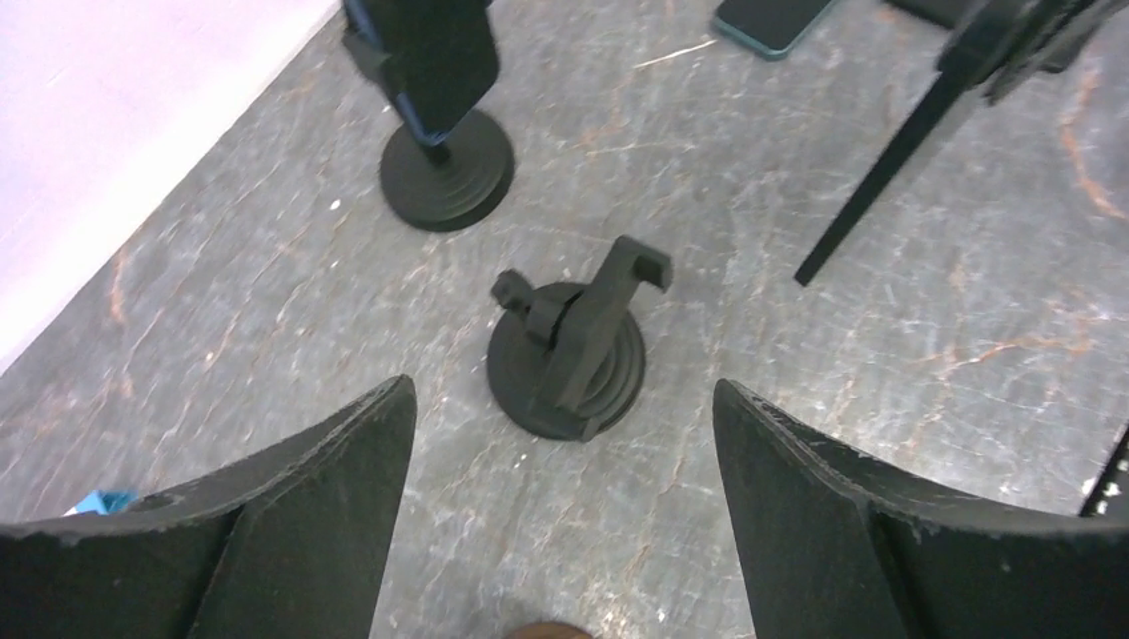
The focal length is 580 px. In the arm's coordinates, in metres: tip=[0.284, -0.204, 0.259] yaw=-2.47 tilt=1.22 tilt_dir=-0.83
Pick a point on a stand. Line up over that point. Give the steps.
Stand: pixel (566, 356)
Where the gripper would land: (639, 468)
Gap right in the image: about -0.011 m
Gap up in the image: about 0.025 m
Image right, in the arm's axes = (cos(yaw), sin(yaw)) = (cos(-2.47), sin(-2.47)) = (-0.783, -0.622)
Image up, in the arm's axes = (-sin(yaw), cos(yaw)) = (0.622, -0.783)
Move = gap right * image right + gap up * image up = -0.011 * (-0.783, -0.622) + 0.025 * (0.622, -0.783) = (0.024, -0.013) m
Goal = tip + move = (0.284, -0.204) + (0.024, -0.013) = (0.308, -0.217) m
Length of the move = sqrt(0.024^2 + (-0.013)^2) = 0.027 m
Lined up to begin with (within 0.02 m)? 0.027 >= 0.02, so no
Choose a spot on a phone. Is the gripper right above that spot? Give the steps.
Phone: pixel (778, 32)
Where the gripper would land: (639, 468)
Gap right in the image: about 0.125 m
Gap up in the image: about 0.332 m
Image right, in the arm's axes = (cos(yaw), sin(yaw)) = (cos(-2.47), sin(-2.47)) = (-0.783, -0.622)
Image up, in the arm's axes = (-sin(yaw), cos(yaw)) = (0.622, -0.783)
Move = gap right * image right + gap up * image up = 0.125 * (-0.783, -0.622) + 0.332 * (0.622, -0.783) = (0.109, -0.338) m
Goal = tip + move = (0.284, -0.204) + (0.109, -0.338) = (0.393, -0.542) m
Length of the move = sqrt(0.109^2 + (-0.338)^2) = 0.355 m
Lined up (within 0.02 m)? 0.355 >= 0.02, so no
